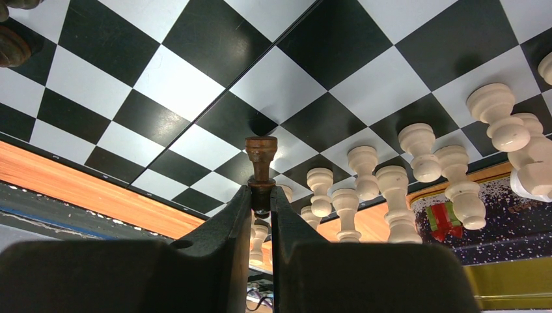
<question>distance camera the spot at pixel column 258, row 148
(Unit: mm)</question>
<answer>Depth: 137 mm.</answer>
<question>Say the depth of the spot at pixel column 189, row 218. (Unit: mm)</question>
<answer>288 mm, roughly.</answer>
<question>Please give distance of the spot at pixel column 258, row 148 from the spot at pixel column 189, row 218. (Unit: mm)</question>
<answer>184 mm</answer>
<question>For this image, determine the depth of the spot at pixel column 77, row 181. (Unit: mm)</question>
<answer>Its depth is about 242 mm.</answer>
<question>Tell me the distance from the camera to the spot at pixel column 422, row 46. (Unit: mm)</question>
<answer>The camera is 104 mm from the spot at pixel column 422, row 46.</answer>
